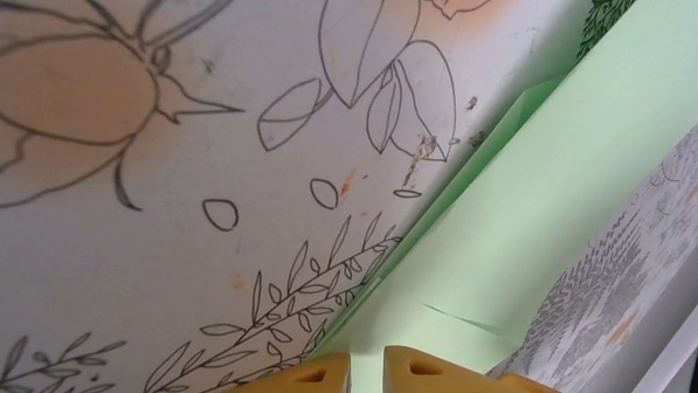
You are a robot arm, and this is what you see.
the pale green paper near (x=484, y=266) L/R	right
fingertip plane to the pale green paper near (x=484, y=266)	0.03 m
